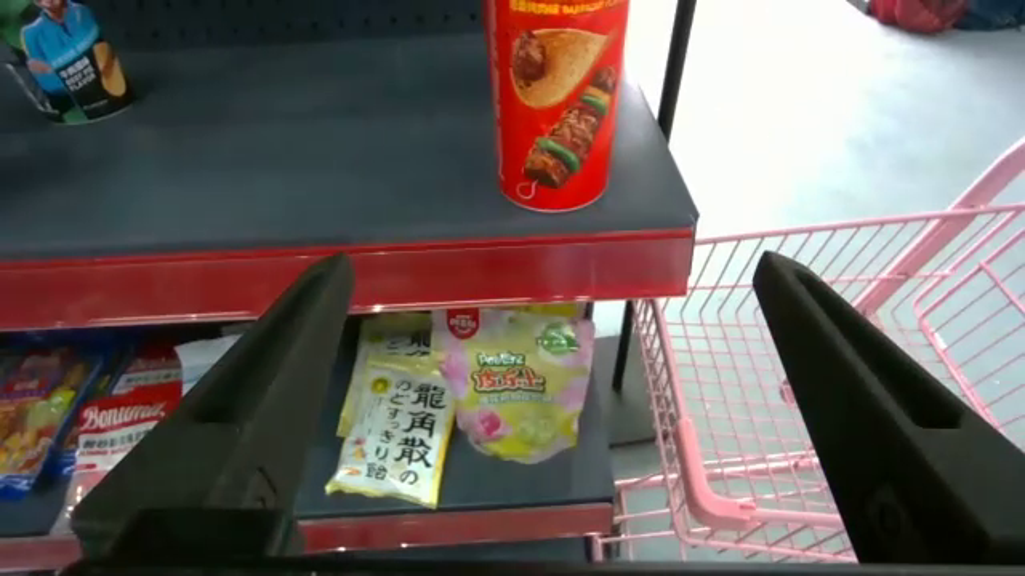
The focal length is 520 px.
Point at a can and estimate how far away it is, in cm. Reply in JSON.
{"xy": [556, 39], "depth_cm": 22.6}
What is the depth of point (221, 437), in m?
0.074
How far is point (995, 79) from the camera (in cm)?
229.7
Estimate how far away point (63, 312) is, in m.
0.287
